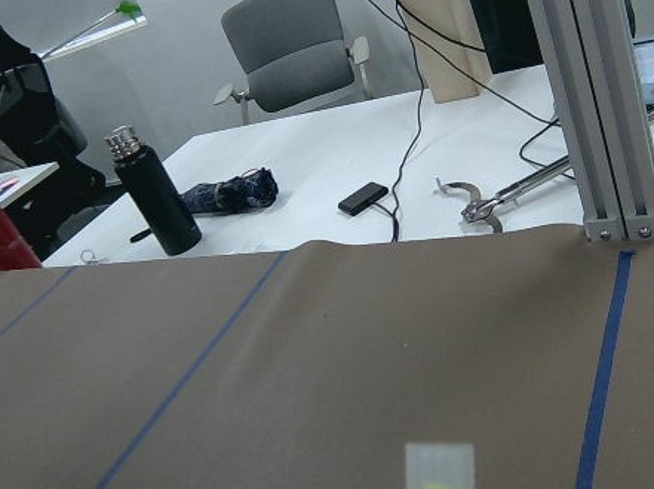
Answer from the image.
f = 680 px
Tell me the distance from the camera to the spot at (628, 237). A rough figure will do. Seen from the camera, the spot at (628, 237) lies at a depth of 57 centimetres.
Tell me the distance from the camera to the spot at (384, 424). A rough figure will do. Seen from the camera, the spot at (384, 424) lies at a depth of 53 centimetres.
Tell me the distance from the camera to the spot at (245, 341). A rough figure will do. Seen from the camera, the spot at (245, 341) lies at a depth of 70 centimetres.
